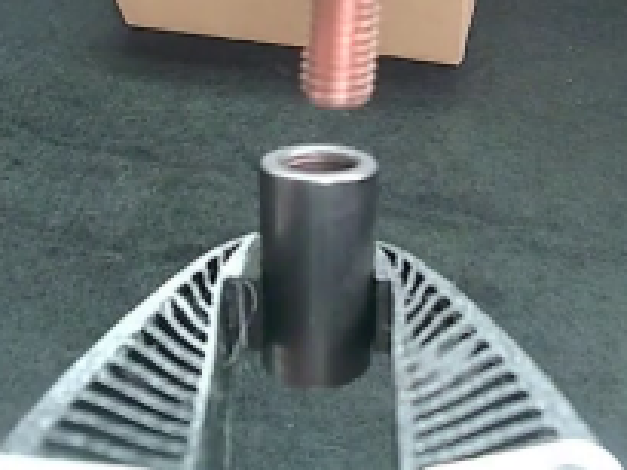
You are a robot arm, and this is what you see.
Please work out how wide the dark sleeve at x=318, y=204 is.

Around 19 mm across.

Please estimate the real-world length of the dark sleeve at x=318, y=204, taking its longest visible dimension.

Somewhere around 40 mm.

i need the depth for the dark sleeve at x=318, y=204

112 mm, roughly.

